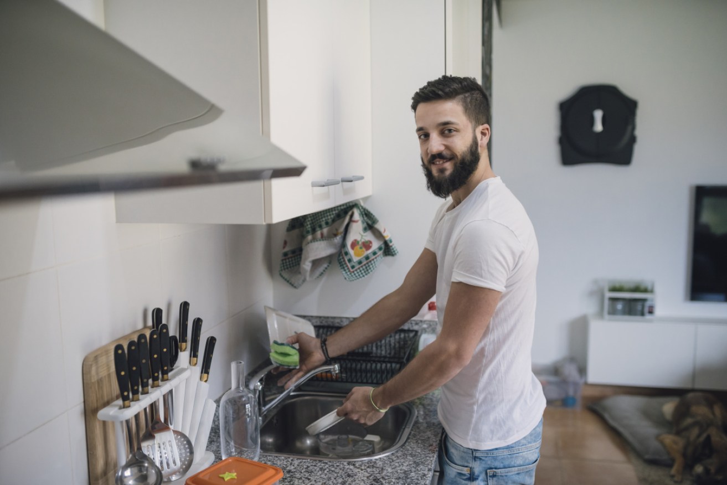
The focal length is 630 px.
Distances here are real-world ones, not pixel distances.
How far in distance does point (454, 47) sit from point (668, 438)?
8.76 feet

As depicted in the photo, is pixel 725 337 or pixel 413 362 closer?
pixel 413 362

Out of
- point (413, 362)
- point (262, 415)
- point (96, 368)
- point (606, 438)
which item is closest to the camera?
point (96, 368)

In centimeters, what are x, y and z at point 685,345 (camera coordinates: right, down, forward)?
(209, 67, 411)

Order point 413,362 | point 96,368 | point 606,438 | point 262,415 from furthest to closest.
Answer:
point 606,438
point 262,415
point 413,362
point 96,368

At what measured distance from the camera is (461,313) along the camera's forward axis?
1323mm

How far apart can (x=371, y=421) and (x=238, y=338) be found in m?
0.57

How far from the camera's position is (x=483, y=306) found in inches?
51.6

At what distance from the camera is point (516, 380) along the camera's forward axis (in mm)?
1477

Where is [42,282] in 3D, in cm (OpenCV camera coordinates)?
(-54, 7, 107)

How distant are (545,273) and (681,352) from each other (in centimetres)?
99

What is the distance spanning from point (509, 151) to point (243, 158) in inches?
153

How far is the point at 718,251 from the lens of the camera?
13.7 feet

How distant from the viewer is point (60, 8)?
0.58 m

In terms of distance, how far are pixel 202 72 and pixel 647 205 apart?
12.4 ft

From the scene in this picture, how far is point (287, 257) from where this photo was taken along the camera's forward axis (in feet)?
6.71

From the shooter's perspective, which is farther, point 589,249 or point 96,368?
point 589,249

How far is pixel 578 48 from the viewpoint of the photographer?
4.22 metres

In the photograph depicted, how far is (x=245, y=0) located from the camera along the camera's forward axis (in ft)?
3.85

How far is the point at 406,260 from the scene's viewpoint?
2.06 metres

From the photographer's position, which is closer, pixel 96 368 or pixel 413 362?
pixel 96 368

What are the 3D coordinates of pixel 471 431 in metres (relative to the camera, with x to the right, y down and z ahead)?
(0.25, 0.44, 1.47)

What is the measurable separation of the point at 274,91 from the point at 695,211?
381 centimetres
